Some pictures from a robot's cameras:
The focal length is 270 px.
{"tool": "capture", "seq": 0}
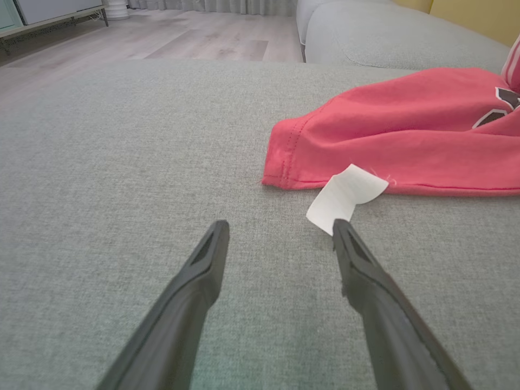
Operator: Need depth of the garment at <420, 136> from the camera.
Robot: 17.3 centimeters
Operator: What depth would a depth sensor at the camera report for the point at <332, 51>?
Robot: 70.6 centimeters
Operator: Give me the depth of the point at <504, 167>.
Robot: 16.4 centimeters
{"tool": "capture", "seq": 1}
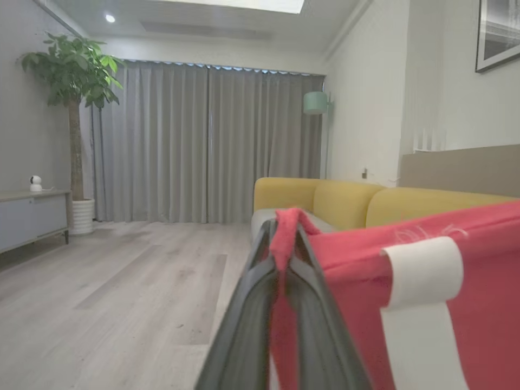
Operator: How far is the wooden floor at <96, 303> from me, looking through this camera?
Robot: 142.9 centimeters
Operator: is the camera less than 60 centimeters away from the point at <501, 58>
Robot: no
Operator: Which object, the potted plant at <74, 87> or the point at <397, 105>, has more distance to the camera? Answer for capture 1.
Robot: the potted plant at <74, 87>
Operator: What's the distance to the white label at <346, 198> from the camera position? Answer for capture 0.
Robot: 15.4 centimeters
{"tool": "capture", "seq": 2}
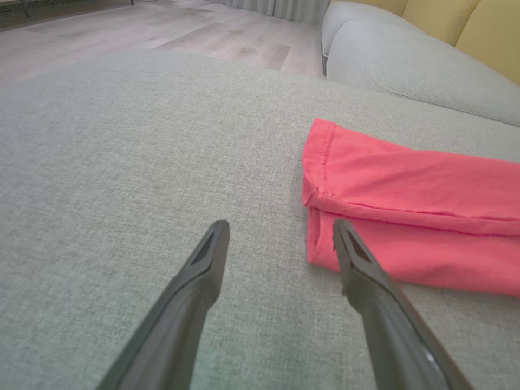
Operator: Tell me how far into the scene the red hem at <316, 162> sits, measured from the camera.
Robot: 17.5 centimeters
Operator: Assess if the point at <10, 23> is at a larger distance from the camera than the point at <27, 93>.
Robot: yes
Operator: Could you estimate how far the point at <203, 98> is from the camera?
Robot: 26.1 centimeters
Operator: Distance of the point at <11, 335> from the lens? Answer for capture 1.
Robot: 112.2 centimeters
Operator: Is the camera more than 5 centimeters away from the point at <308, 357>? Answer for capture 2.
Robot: yes
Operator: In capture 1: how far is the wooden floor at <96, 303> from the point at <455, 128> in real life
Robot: 234.5 centimeters
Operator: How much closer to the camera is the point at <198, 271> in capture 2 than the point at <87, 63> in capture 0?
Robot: 151.6 centimeters
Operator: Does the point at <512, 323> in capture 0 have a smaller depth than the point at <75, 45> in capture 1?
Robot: yes
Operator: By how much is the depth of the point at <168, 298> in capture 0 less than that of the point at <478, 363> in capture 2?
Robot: 3.9 centimeters
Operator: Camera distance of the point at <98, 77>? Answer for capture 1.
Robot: 271.3 centimeters
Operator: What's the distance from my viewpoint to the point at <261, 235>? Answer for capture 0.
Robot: 14.9 centimeters
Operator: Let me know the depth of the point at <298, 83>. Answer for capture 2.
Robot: 33.6 centimeters
